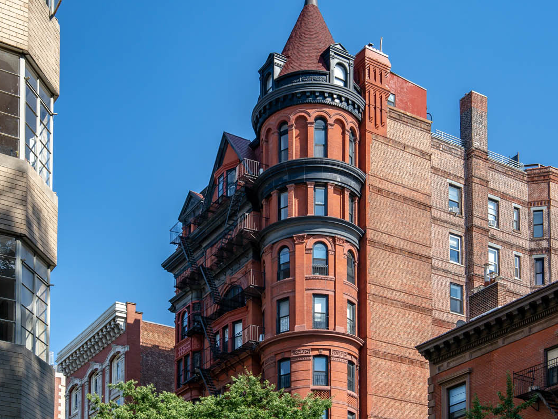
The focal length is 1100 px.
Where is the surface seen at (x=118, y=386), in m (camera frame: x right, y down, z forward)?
(-6.80, 7.46, 46.58)

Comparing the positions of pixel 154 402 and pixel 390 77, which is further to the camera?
pixel 390 77

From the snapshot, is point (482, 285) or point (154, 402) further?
point (482, 285)

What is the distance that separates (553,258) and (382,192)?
44.9ft

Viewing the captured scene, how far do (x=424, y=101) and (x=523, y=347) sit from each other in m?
26.6

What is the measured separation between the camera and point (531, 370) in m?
42.2

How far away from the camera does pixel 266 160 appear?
2372 inches

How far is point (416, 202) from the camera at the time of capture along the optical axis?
62.5 metres

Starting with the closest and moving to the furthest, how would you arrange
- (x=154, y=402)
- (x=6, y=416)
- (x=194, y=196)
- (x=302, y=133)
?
(x=6, y=416)
(x=154, y=402)
(x=302, y=133)
(x=194, y=196)

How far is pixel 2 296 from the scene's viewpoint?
19.8 m

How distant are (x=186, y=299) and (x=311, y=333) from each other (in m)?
15.9

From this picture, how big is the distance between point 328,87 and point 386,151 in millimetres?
5772

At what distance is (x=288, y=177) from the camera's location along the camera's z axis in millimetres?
58232

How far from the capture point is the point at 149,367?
3120 inches

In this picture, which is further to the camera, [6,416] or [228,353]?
[228,353]

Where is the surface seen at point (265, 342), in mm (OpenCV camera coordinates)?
(-704, 6837, 56735)

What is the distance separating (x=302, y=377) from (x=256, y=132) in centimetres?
1529

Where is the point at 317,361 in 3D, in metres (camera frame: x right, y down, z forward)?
(1.94, 7.68, 55.57)

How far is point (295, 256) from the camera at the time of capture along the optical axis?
2241 inches

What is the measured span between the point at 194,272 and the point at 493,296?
68.3 feet

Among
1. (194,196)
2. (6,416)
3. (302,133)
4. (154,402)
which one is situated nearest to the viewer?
(6,416)

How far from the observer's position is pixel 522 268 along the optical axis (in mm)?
67576

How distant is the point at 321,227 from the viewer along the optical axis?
5721cm
